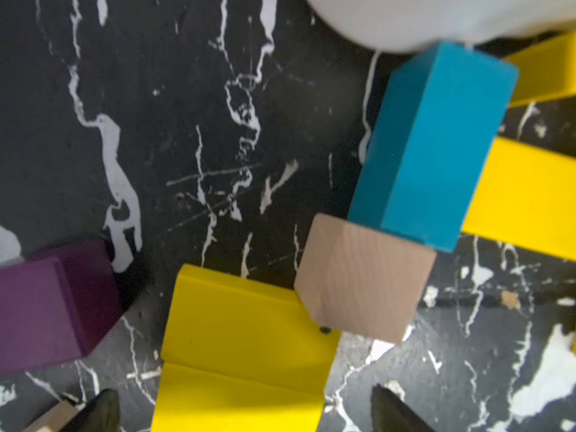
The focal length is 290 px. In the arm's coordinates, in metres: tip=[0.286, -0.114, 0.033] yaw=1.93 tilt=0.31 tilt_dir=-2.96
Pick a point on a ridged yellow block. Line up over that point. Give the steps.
Ridged yellow block: pixel (241, 369)
Where the gripper would land: (246, 387)
Error right in the image ≈ -0.002 m
Error up in the image ≈ 0.007 m
Image right, in the arm's axes = (cos(yaw), sin(yaw)) = (cos(1.93), sin(1.93)) = (-0.352, 0.936)
Image up, in the arm's axes = (-sin(yaw), cos(yaw)) = (-0.936, -0.352)
Move = error right * image right + error up * image up = -0.002 * (-0.352, 0.936) + 0.007 * (-0.936, -0.352) = (-0.006, -0.004) m
Target = tip + move = (0.286, -0.114) + (-0.006, -0.004) = (0.280, -0.118) m
Distance to move = sqrt((-0.006)^2 + (-0.004)^2) = 0.007 m
Already lined up (within 0.02 m)? 0.007 < 0.02, so yes
